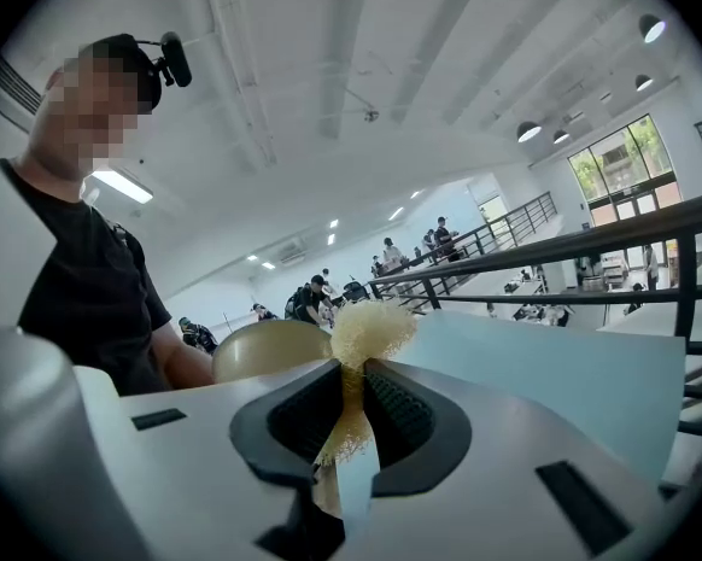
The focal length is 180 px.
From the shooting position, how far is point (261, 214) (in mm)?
2723

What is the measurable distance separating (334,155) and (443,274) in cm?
301.5

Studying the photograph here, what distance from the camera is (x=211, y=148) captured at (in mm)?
1808

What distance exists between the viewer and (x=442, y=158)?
3.332 metres

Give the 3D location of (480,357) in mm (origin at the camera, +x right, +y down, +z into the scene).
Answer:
(461, 281, 544)

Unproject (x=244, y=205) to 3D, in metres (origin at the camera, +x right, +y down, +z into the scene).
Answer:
(-1.781, -1.228, 2.627)

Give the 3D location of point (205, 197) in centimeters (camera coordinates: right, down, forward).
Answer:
(-245.4, -137.2, 239.6)

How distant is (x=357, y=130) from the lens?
2.814 m

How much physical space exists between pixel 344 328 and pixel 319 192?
3.282 m

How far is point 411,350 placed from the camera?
841 mm

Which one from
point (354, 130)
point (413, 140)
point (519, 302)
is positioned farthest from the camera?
point (413, 140)

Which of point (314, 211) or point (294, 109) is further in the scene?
point (314, 211)

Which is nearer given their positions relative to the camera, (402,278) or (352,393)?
(352,393)

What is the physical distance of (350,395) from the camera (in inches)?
4.05

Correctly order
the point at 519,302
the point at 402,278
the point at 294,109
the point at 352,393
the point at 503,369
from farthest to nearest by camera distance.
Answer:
1. the point at 294,109
2. the point at 402,278
3. the point at 519,302
4. the point at 503,369
5. the point at 352,393

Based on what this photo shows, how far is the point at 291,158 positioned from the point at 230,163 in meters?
1.023

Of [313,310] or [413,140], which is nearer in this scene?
[313,310]

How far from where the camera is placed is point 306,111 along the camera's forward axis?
81.23 inches

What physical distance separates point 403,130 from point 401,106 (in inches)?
24.40

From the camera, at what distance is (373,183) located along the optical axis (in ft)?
10.341

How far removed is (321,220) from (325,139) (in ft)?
5.134

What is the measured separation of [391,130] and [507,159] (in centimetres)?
377.1

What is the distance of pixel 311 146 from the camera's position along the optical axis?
2.752 metres
